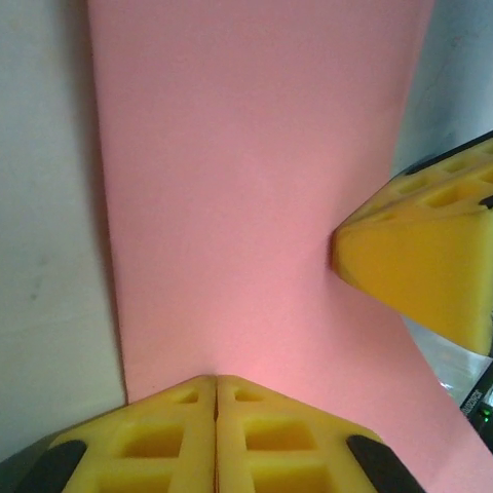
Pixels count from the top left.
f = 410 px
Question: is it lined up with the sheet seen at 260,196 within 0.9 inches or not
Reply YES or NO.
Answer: NO.

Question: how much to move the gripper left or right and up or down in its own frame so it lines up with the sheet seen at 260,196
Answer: Right 0.4 inches, then up 1.7 inches.

